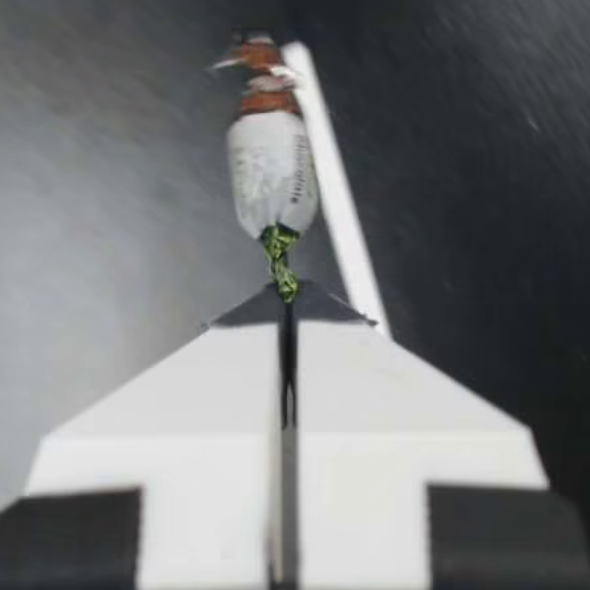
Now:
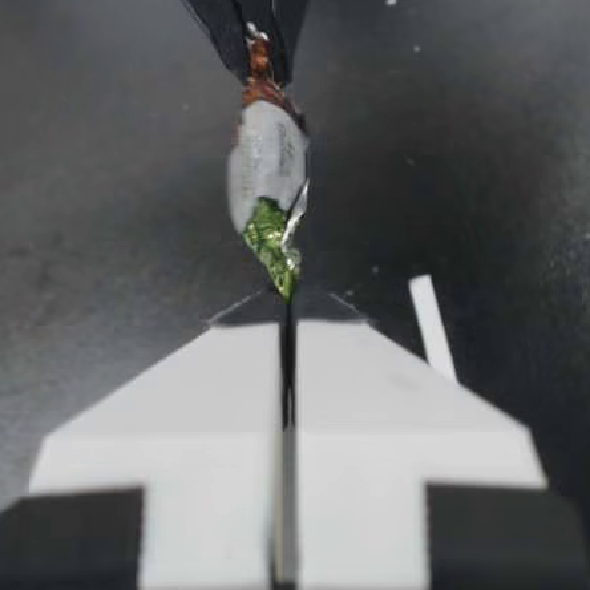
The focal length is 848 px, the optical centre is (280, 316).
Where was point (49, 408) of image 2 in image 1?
out of view
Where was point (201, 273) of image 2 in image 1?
[49, 65]
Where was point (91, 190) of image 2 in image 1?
out of view
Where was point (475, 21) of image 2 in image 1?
out of view
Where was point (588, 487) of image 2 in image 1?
[500, 301]
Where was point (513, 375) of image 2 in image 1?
[419, 178]
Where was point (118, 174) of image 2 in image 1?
out of view
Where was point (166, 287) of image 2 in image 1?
[10, 85]
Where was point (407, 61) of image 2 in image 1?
out of view
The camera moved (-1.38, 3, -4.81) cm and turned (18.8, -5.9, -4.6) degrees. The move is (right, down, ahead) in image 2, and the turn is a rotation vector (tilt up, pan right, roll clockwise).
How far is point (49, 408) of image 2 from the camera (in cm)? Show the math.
Same point in image 1: out of view, so can't triangulate
Depth ≈ 39.6 cm
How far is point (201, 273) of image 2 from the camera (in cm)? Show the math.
Same point in image 1: (49, 65)
Lens distortion: small
With the camera's turn undone = (49, 65) rotated by (-18.8, 5.9, 4.6) degrees = (157, 339)
Parallax in y = 339 - 273 = 66 px
Pixels from centre = 339 - 316 = 23 px
Depth = (focal length * move down - pixels from centre * move ahead) / parallax = (848 * 3 - 23 * (-4.81)) / 66 = (2544 - (-110.63)) / 66 = 2654.63 / 66 = 40.2 cm
